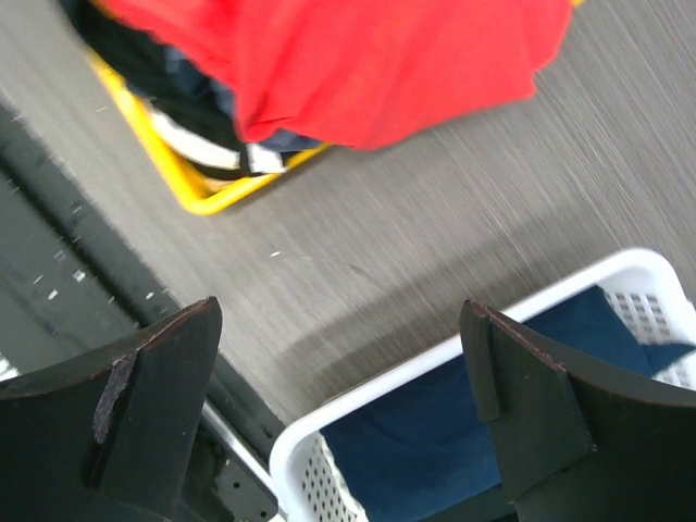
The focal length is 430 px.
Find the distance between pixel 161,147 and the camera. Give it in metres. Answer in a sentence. I'd estimate 0.32m.
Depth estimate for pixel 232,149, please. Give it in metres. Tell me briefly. About 0.32m from the camera.
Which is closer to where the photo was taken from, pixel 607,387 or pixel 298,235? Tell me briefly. Should be pixel 607,387.
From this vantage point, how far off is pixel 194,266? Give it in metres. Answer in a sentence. It's roughly 0.39m from the lens.
